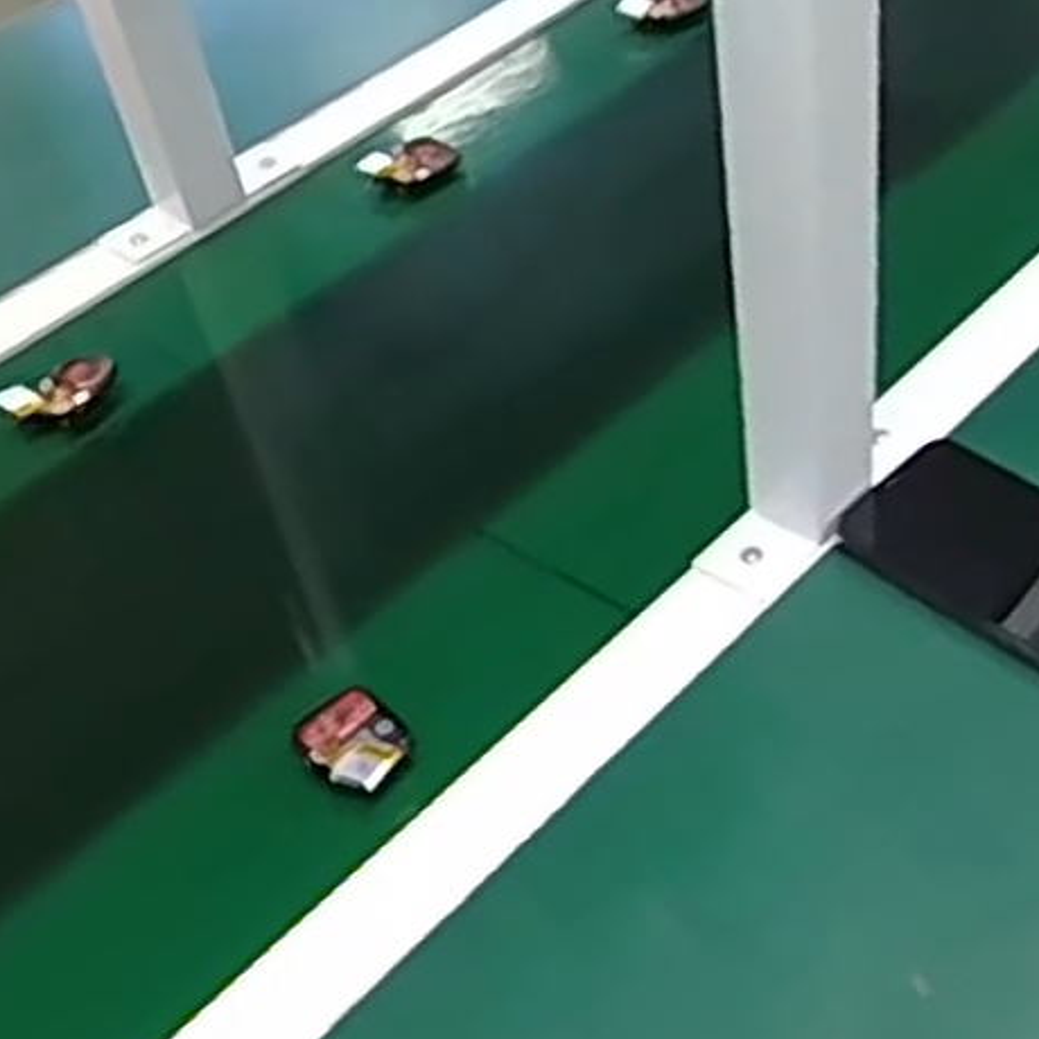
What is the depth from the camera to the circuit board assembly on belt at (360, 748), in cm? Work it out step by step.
Opposite edges: (318, 707), (392, 781)
Real size across the line of sight: about 4.2 cm
Size in the image = sqrt((392 - 318)^2 + (781 - 707)^2) = 105 px
Focal length: about 1570 px
Depth = focal length * real size / size in the image = 1570 * 4.2 / 105 = 62.8 cm
